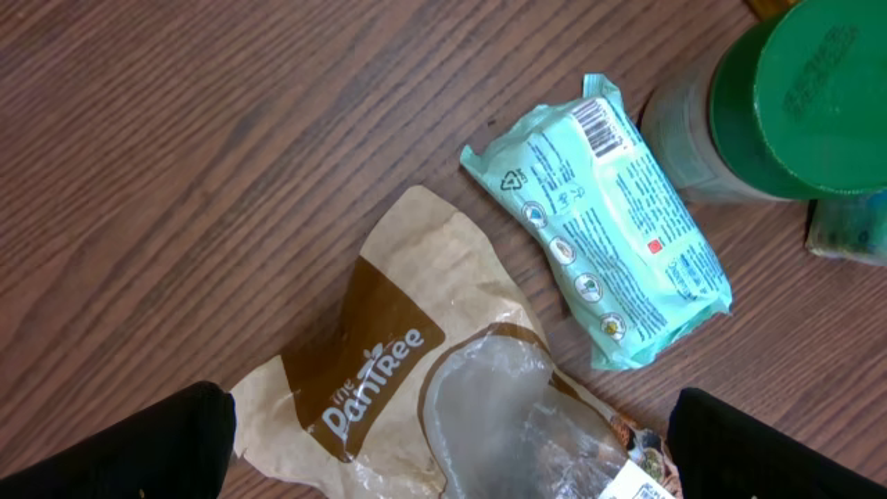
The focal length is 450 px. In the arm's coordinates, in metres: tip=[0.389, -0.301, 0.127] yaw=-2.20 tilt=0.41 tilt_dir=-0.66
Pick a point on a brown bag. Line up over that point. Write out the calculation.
Brown bag: pixel (388, 345)
Spot straight below the gripper: (439, 318)
Gap right in the picture ~ -0.021 m
Gap up in the picture ~ -0.010 m
Picture right, in the arm's axes = (cos(yaw), sin(yaw)) = (cos(-2.20), sin(-2.20)) = (-0.589, -0.808)
Picture up, in the arm's axes = (-sin(yaw), cos(yaw)) = (0.808, -0.589)
Move = gap right * picture right + gap up * picture up = -0.021 * (-0.589, -0.808) + (-0.010) * (0.808, -0.589) = (0.004, 0.023) m
Goal = tip + move = (0.389, -0.301) + (0.004, 0.023) = (0.393, -0.278) m
Distance to move = sqrt(0.004**2 + 0.023**2) = 0.023 m
Lined up to begin with (within 0.02 m)? 0.023 >= 0.02, so no
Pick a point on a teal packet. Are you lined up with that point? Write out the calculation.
Teal packet: pixel (603, 221)
Spot straight below the gripper: (439, 318)
Gap right in the picture ~ 0.073 m
Gap up in the picture ~ 0.044 m
Picture right, in the arm's axes = (cos(yaw), sin(yaw)) = (cos(-2.20), sin(-2.20)) = (-0.589, -0.808)
Picture up, in the arm's axes = (-sin(yaw), cos(yaw)) = (0.808, -0.589)
Move = gap right * picture right + gap up * picture up = 0.073 * (-0.589, -0.808) + 0.044 * (0.808, -0.589) = (-0.007, -0.085) m
Goal = tip + move = (0.389, -0.301) + (-0.007, -0.085) = (0.382, -0.386) m
Distance to move = sqrt((-0.007)**2 + (-0.085)**2) = 0.085 m
Lined up (within 0.02 m)? 0.085 >= 0.02, so no
